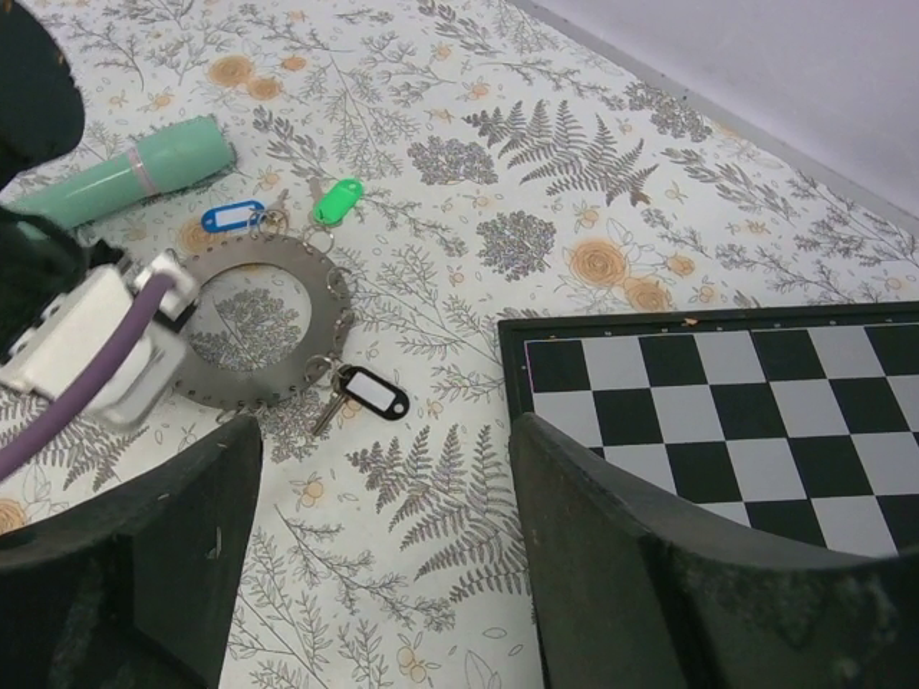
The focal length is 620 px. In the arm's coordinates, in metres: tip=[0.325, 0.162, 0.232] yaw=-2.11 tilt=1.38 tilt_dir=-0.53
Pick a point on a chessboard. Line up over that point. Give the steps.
Chessboard: at (799, 415)
Where the gripper would land: (402, 578)
Offset right in the picture ≈ 0.236 m
Offset up in the picture ≈ 0.087 m
Picture right, in the arm's axes = (cos(yaw), sin(yaw)) = (cos(-2.11), sin(-2.11)) = (-0.513, -0.858)
Picture up, in the arm's axes = (-sin(yaw), cos(yaw)) = (0.858, -0.513)
Move = offset right · picture right + offset up · picture up = 0.236 · (-0.513, -0.858) + 0.087 · (0.858, -0.513) = (-0.046, -0.247) m
Goal = tip + move = (0.325, 0.162) + (-0.046, -0.247) = (0.279, -0.085) m
Length of the move = √((-0.046)² + (-0.247)²) = 0.251 m
Lined up to begin with (within 0.02 m)? 0.251 ≥ 0.02, so no
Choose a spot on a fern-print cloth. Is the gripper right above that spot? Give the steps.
Fern-print cloth: at (566, 200)
Where the gripper would land: (402, 578)
Offset right in the picture ≈ 0.127 m
Offset up in the picture ≈ 0.272 m
Picture right, in the arm's axes = (cos(yaw), sin(yaw)) = (cos(-2.11), sin(-2.11)) = (-0.513, -0.858)
Picture up, in the arm's axes = (-sin(yaw), cos(yaw)) = (0.858, -0.513)
Move = offset right · picture right + offset up · picture up = 0.127 · (-0.513, -0.858) + 0.272 · (0.858, -0.513) = (0.168, -0.249) m
Goal = tip + move = (0.325, 0.162) + (0.168, -0.249) = (0.493, -0.087) m
Length of the move = √(0.168² + (-0.249)²) = 0.300 m
Lined up (within 0.02 m)? 0.300 ≥ 0.02, so no
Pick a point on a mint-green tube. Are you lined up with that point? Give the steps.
Mint-green tube: at (185, 151)
Where the gripper would land: (402, 578)
Offset right in the picture ≈ -0.159 m
Offset up in the picture ≈ 0.299 m
Picture right, in the arm's axes = (cos(yaw), sin(yaw)) = (cos(-2.11), sin(-2.11)) = (-0.513, -0.858)
Picture up, in the arm's axes = (-sin(yaw), cos(yaw)) = (0.858, -0.513)
Move = offset right · picture right + offset up · picture up = -0.159 · (-0.513, -0.858) + 0.299 · (0.858, -0.513) = (0.338, -0.017) m
Goal = tip + move = (0.325, 0.162) + (0.338, -0.017) = (0.663, 0.145) m
Length of the move = √(0.338² + (-0.017)²) = 0.338 m
Lined up (within 0.02 m)? 0.338 ≥ 0.02, so no
